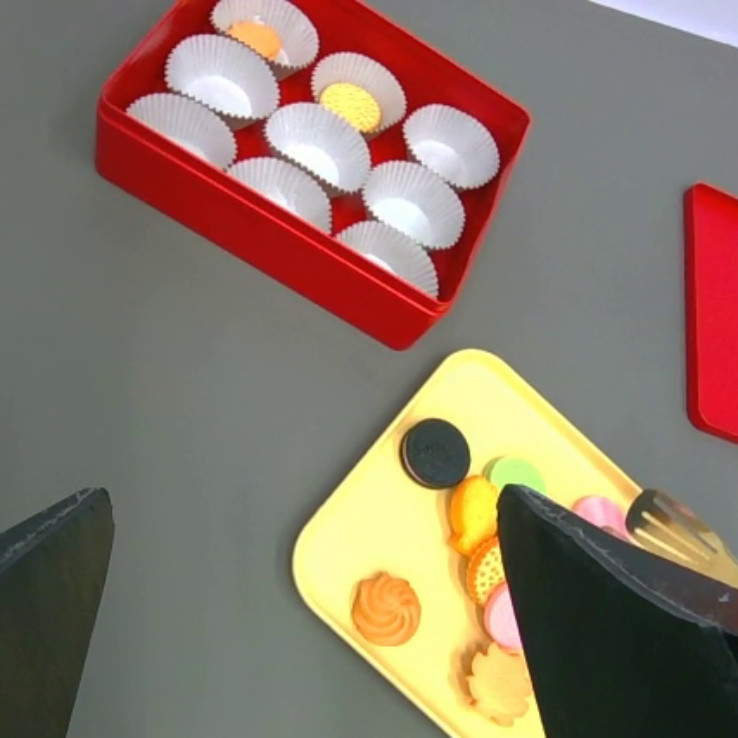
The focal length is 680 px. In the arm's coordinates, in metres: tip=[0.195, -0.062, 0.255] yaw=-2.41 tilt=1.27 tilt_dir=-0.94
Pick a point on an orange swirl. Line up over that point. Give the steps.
Orange swirl: pixel (388, 605)
Where the gripper would land: (172, 610)
Error right in the picture ≈ 0.120 m
Error up in the picture ≈ 0.005 m
Picture right, in the arm's axes = (cos(yaw), sin(yaw)) = (cos(-2.41), sin(-2.41)) = (-0.744, -0.668)
Picture up, in the arm's axes = (-sin(yaw), cos(yaw)) = (0.668, -0.744)
Move = error right × picture right + error up × picture up = 0.120 × (-0.744, -0.668) + 0.005 × (0.668, -0.744) = (-0.086, -0.084) m
New position = tip + move = (0.195, -0.062) + (-0.086, -0.084) = (0.109, -0.146) m
Length of the move = √((-0.086)² + (-0.084)²) = 0.120 m
Lined up already (within 0.02 m)? 0.120 ≥ 0.02, so no
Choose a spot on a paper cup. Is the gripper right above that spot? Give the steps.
Paper cup: pixel (407, 197)
Where the gripper would land: (172, 610)
Error right in the picture ≈ 0.143 m
Error up in the picture ≈ 0.290 m
Picture right, in the arm's axes = (cos(yaw), sin(yaw)) = (cos(-2.41), sin(-2.41)) = (-0.744, -0.668)
Picture up, in the arm's axes = (-sin(yaw), cos(yaw)) = (0.668, -0.744)
Move = error right × picture right + error up × picture up = 0.143 × (-0.744, -0.668) + 0.290 × (0.668, -0.744) = (0.087, -0.311) m
New position = tip + move = (0.195, -0.062) + (0.087, -0.311) = (0.282, -0.373) m
Length of the move = √(0.087² + (-0.311)²) = 0.323 m
Lined up (within 0.02 m)? 0.323 ≥ 0.02, so no
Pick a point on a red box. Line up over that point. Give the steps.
Red box: pixel (139, 159)
Where the gripper would land: (172, 610)
Error right in the picture ≈ -0.046 m
Error up in the picture ≈ 0.257 m
Picture right, in the arm's axes = (cos(yaw), sin(yaw)) = (cos(-2.41), sin(-2.41)) = (-0.744, -0.668)
Picture up, in the arm's axes = (-sin(yaw), cos(yaw)) = (0.668, -0.744)
Move = error right × picture right + error up × picture up = -0.046 × (-0.744, -0.668) + 0.257 × (0.668, -0.744) = (0.206, -0.160) m
New position = tip + move = (0.195, -0.062) + (0.206, -0.160) = (0.401, -0.222) m
Length of the move = √(0.206² + (-0.160)²) = 0.261 m
Lined up already (within 0.02 m)? 0.261 ≥ 0.02, so no
